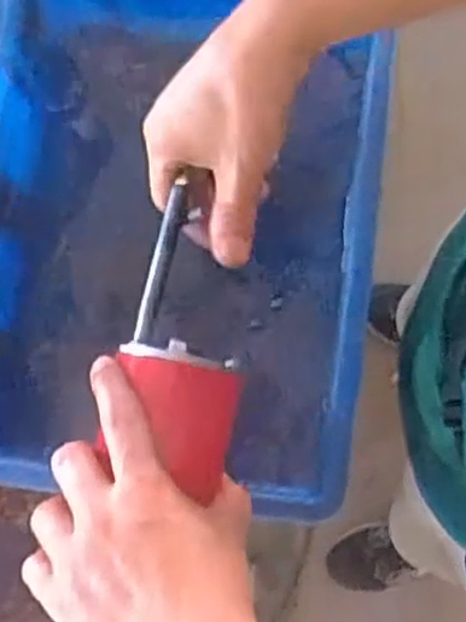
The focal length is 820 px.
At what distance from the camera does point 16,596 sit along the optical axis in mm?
668

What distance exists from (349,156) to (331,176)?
0.021 metres

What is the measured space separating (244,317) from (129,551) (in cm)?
23.9

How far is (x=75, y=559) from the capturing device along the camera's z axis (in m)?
0.424

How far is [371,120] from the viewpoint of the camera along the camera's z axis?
56.8cm

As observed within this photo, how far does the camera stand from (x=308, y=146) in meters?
0.646

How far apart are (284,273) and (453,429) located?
192 mm

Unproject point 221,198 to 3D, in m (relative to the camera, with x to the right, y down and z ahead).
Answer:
(-0.006, -0.064, 0.476)

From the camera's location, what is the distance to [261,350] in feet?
2.005

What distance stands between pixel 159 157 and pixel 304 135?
0.185 m

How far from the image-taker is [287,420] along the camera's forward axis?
0.610 m

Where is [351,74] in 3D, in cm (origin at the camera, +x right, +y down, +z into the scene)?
(9.0, -17.8, 62.4)

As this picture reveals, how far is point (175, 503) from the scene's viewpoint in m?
0.429

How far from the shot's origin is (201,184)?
511mm

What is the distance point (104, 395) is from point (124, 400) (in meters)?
0.011

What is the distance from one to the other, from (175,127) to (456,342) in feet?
0.696

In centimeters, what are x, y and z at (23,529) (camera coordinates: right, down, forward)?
(-16.9, 17.7, 67.1)

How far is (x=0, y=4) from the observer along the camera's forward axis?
610mm
